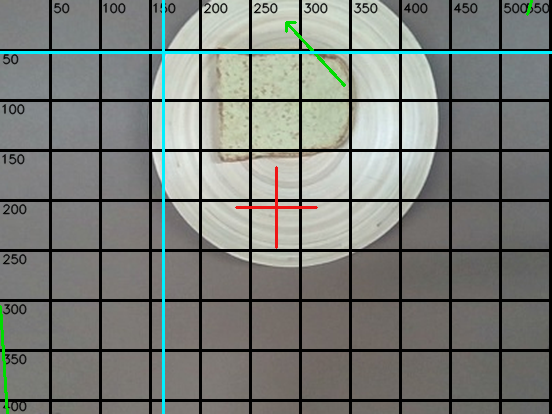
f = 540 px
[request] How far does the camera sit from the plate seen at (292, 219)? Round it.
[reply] 60 centimetres.
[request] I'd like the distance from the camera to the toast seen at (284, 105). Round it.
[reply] 57 centimetres.
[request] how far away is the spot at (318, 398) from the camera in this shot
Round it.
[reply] 65 centimetres.
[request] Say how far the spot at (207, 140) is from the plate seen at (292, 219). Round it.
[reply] 13 centimetres.
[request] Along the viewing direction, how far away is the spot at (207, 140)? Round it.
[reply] 59 centimetres.
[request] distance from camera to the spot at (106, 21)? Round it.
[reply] 59 centimetres.
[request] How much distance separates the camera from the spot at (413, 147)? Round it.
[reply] 57 centimetres.
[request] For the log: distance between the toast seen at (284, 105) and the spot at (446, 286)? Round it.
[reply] 28 centimetres.
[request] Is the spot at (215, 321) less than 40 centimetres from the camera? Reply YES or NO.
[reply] NO.
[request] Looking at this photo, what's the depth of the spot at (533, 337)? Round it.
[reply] 64 centimetres.
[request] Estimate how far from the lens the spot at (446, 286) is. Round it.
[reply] 63 centimetres.
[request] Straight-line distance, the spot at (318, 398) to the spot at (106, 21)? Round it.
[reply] 51 centimetres.
